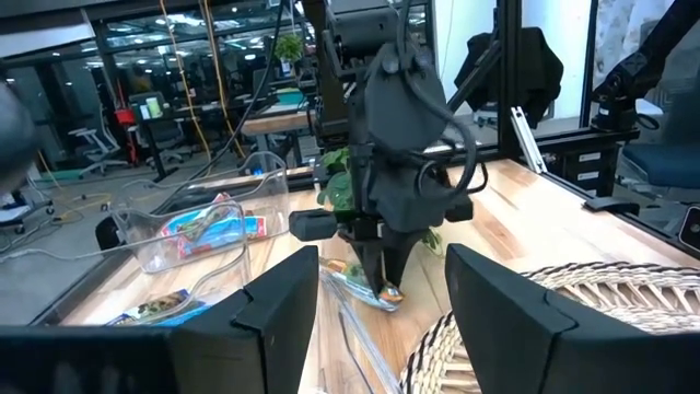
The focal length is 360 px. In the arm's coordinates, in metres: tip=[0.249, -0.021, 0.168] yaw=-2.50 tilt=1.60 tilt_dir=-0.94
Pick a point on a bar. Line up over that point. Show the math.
Bar: at (389, 294)
Where the gripper would land: below the image
Offset right in the image ≈ 0.006 m
Offset up in the image ≈ 0.222 m
Image right, in the arm's axes = (cos(yaw), sin(yaw)) = (cos(-2.50), sin(-2.50)) = (-0.801, -0.598)
Image up, in the arm's axes = (-sin(yaw), cos(yaw)) = (0.598, -0.801)
Move = offset right × image right + offset up × image up = 0.006 × (-0.801, -0.598) + 0.222 × (0.598, -0.801) = (0.128, -0.181) m
Goal = tip + move = (0.249, -0.021) + (0.128, -0.181) = (0.377, -0.202) m
Distance to move = √(0.128² + (-0.181)²) = 0.222 m
Lined up already (within 0.02 m)? 0.222 ≥ 0.02, so no
